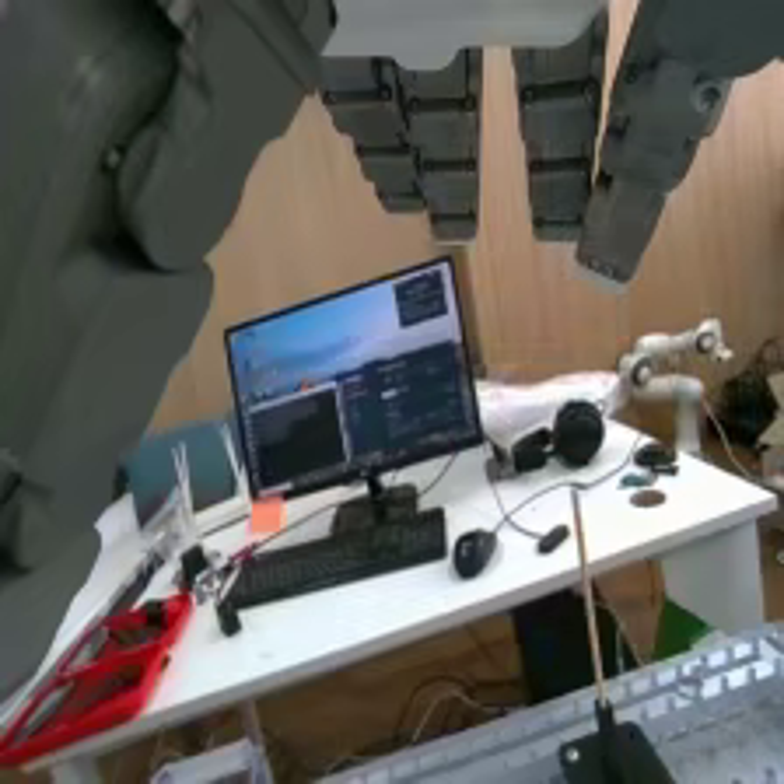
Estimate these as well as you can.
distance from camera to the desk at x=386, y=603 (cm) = 78.6
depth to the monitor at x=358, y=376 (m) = 1.078
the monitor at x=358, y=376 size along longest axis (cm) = 53.4
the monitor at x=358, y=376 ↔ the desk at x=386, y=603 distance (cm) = 41.6
